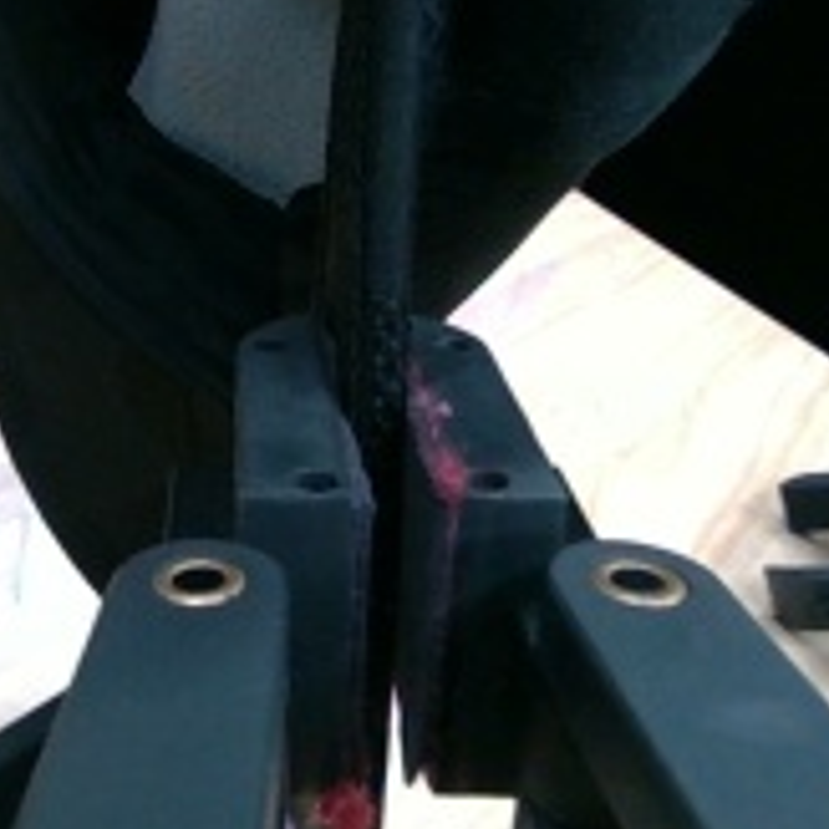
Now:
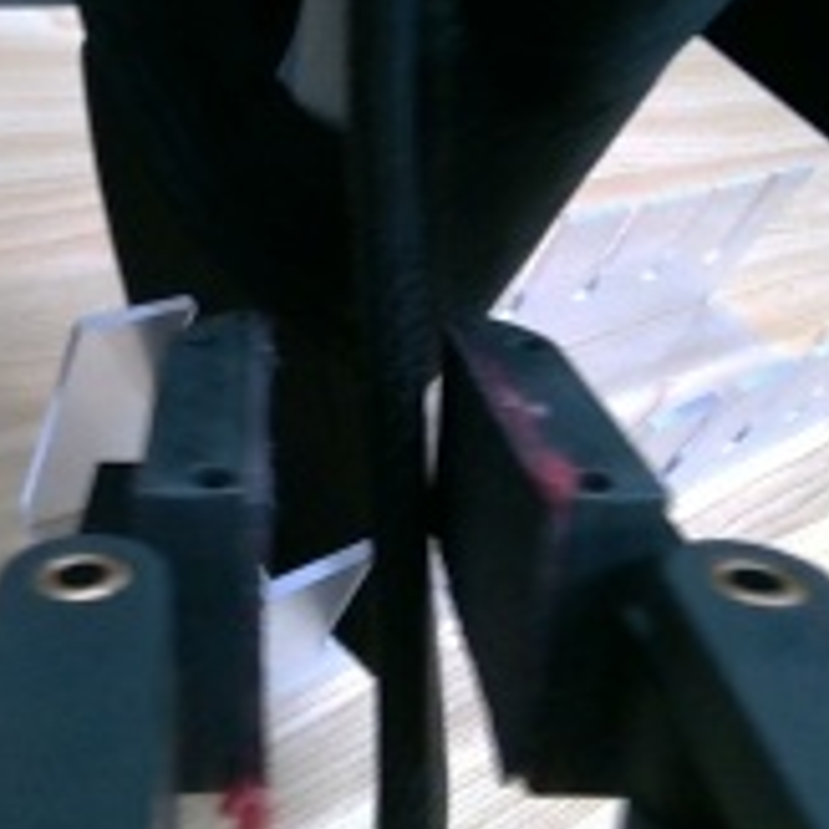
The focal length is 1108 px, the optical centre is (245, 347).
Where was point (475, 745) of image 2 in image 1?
hidden
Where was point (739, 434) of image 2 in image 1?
hidden
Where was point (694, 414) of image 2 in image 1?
hidden
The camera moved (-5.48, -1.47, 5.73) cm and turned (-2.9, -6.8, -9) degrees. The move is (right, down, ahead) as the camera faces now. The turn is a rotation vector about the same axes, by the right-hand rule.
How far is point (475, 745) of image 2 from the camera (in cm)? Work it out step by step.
Match in image 1: hidden, so can't triangulate
Depth by eye ≈ 25.5 cm
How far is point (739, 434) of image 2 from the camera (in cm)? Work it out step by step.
Match in image 1: hidden, so can't triangulate
Depth by eye ≈ 31.8 cm
